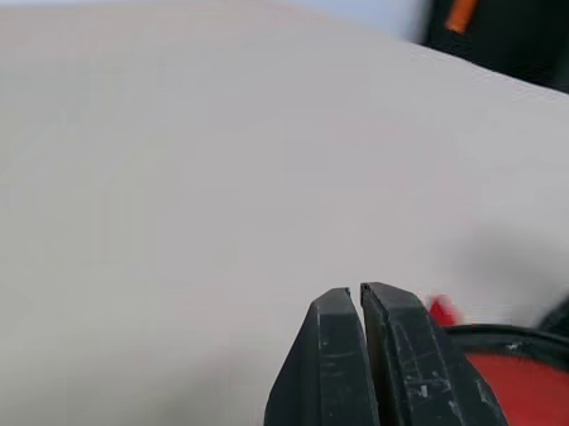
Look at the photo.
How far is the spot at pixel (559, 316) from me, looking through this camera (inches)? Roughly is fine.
8 inches.
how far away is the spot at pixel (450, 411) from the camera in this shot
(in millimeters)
60 millimeters.
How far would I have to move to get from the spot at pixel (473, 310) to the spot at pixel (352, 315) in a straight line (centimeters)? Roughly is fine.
17 centimeters.
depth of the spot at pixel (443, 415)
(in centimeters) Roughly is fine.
6 centimeters.
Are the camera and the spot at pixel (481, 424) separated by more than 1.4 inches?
Yes.
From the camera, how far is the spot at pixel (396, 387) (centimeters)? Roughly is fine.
6 centimeters.
